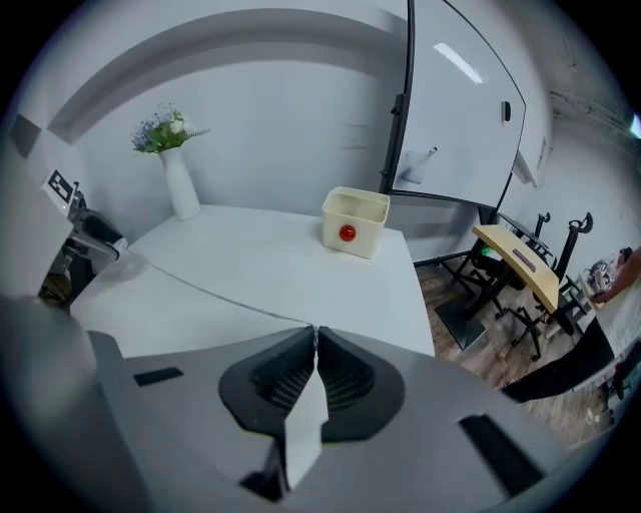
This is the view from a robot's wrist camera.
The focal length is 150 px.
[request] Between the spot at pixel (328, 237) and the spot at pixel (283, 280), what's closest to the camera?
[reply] the spot at pixel (283, 280)
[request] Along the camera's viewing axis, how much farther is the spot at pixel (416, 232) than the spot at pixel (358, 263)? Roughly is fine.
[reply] 81 cm
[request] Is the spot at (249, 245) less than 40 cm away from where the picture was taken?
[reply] yes
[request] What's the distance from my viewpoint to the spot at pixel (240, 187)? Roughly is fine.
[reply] 63 cm
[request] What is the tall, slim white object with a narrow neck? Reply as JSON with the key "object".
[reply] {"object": "vase"}
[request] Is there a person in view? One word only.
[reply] Yes
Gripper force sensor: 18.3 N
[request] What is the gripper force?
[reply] It reads 18.3 N.
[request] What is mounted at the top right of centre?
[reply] It is a whiteboard.
